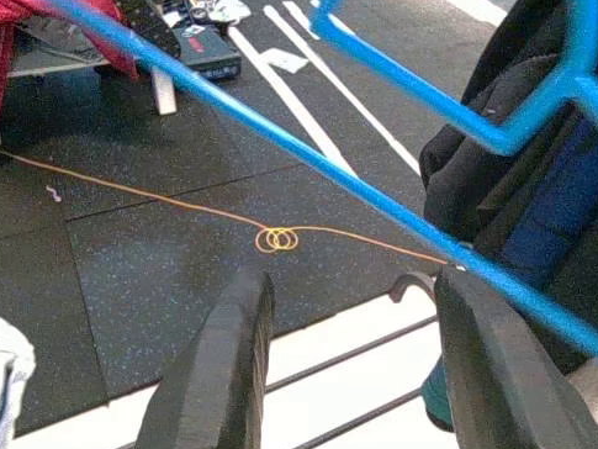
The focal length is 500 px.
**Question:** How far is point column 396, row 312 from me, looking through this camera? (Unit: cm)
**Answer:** 96.5 centimetres

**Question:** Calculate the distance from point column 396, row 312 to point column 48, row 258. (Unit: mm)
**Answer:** 678 millimetres

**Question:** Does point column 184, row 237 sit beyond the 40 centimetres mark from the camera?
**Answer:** Yes

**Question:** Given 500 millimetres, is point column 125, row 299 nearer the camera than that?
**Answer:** No

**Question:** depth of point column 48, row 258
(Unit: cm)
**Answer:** 96.6 centimetres

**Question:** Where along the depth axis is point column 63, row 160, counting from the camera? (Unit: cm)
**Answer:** 117.0 centimetres

